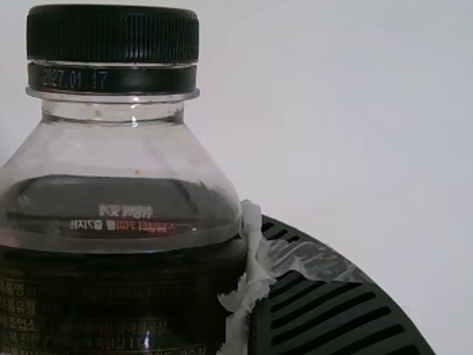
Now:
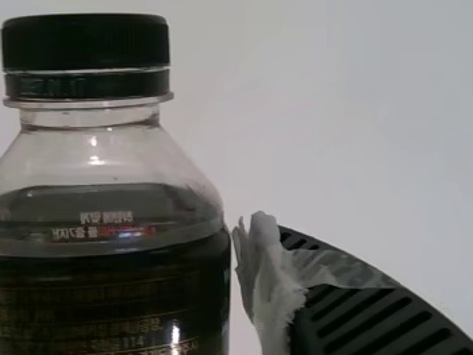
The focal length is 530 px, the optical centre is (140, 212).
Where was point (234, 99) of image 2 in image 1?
[277, 45]
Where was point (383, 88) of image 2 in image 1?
[440, 0]
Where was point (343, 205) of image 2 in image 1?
[414, 138]
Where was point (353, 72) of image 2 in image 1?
out of view
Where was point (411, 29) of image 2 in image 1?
out of view
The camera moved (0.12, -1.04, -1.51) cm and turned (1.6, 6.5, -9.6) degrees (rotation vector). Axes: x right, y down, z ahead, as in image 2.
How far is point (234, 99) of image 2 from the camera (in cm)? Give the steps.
Match in image 1: (277, 45)
Lens distortion: small
Corrected for the turn = (277, 45) rotated by (-1.6, -6.5, 9.6) degrees = (238, 84)
Parallax in y = 84 − 99 = -15 px
Pixels from centre = 84 − 212 = -128 px
Depth = (focal length × move down − pixels from centre × move ahead) ÷ parallax = (530 × (-1.04) − (-128) × (-1.51)) ÷ (-15) = (-551.2 − 193.28) ÷ (-15) = -744.48 ÷ (-15) = 49.6 cm
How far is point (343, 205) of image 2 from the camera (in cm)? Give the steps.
Match in image 1: (414, 138)
Lens distortion: small
Corrected for the turn = (414, 138) rotated by (-1.6, -6.5, 9.6) degrees = (348, 196)
Parallax in y = 196 − 205 = -9 px, too small to triangulate
Depth ≈ 58.4 cm
